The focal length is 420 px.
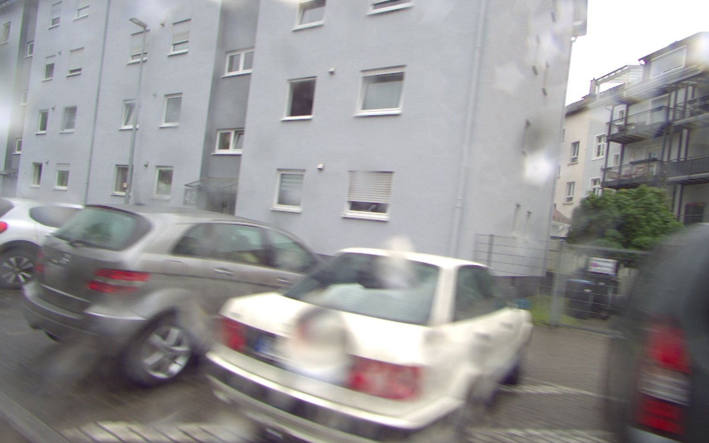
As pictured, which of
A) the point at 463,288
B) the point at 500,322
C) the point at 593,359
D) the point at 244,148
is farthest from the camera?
the point at 244,148

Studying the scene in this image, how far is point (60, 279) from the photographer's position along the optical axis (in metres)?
3.83

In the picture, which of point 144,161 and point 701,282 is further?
point 144,161

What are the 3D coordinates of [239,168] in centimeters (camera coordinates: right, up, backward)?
(-398, 176, -1488)

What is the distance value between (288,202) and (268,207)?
731 millimetres

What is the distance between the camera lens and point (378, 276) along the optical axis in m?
4.19

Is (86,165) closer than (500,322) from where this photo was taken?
No

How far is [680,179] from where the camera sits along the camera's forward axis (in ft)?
80.0

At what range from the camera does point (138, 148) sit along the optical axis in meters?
17.9

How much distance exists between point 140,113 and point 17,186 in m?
9.12

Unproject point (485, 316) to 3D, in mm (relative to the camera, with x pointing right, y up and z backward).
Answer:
(1022, -714, -3209)

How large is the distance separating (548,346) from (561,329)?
2.32m

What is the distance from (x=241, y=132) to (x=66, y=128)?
37.3 feet

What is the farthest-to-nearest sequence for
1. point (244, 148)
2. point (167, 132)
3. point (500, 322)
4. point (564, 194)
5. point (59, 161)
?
point (564, 194) → point (59, 161) → point (167, 132) → point (244, 148) → point (500, 322)

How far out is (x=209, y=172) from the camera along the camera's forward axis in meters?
15.7

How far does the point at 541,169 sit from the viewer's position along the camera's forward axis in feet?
54.8

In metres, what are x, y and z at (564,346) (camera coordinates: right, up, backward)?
(3.80, -2.17, -7.37)

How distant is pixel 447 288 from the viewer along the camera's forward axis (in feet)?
9.89

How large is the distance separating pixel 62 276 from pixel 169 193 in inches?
540

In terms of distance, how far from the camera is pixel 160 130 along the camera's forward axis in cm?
1712

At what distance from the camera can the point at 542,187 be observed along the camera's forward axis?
681 inches

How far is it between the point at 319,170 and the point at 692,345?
438 inches
